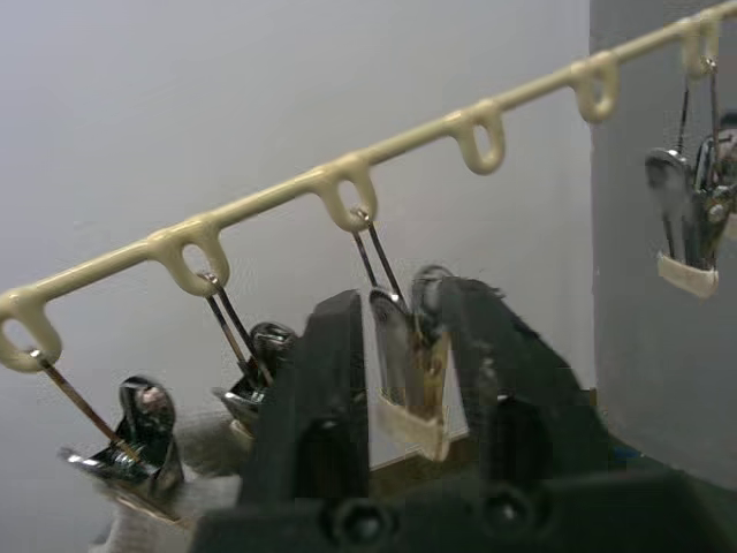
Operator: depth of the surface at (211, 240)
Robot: About 15.1 centimetres.
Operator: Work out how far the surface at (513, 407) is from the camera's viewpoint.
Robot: Its depth is about 6.9 centimetres.
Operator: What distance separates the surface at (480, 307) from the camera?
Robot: Its depth is about 8.9 centimetres.
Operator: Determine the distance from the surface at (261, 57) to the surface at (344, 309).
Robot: Estimated: 69.6 centimetres.
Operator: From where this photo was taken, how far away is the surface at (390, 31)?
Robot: 71.4 centimetres.
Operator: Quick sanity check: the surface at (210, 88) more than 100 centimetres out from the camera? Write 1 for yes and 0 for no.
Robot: 0
